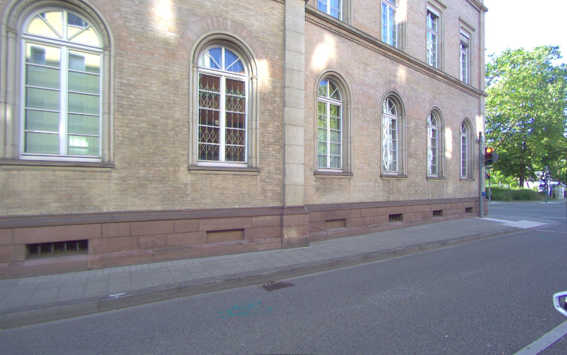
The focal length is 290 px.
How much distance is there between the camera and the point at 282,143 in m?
6.95

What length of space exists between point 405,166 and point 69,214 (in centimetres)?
997

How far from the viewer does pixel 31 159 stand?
15.6 ft

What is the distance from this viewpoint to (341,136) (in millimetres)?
8820

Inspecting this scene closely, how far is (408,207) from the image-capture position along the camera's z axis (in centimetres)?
1063

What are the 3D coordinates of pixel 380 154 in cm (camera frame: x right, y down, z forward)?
(339, -85, 1034)

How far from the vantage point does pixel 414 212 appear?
10.8 metres

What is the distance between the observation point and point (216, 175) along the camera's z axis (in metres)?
6.24

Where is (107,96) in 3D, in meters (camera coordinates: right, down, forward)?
(-3.23, -1.45, 5.29)

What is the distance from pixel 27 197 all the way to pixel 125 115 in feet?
6.53

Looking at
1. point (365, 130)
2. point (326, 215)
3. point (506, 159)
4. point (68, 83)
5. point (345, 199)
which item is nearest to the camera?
point (68, 83)

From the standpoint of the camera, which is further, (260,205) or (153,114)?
(260,205)

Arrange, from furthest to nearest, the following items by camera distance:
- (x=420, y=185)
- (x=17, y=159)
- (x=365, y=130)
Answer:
(x=420, y=185), (x=365, y=130), (x=17, y=159)

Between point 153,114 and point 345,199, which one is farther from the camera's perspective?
point 345,199

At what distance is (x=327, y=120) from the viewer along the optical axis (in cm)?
897

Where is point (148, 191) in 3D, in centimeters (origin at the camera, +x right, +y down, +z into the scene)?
(-264, 22, 560)

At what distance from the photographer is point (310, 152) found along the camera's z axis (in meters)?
7.84

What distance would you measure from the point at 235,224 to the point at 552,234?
393 inches

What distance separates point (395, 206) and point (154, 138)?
793 centimetres

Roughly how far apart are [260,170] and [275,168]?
1.36 ft

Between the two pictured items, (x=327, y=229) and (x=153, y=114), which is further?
(x=327, y=229)

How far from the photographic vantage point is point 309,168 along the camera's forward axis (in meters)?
7.80

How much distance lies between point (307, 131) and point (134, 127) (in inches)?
162
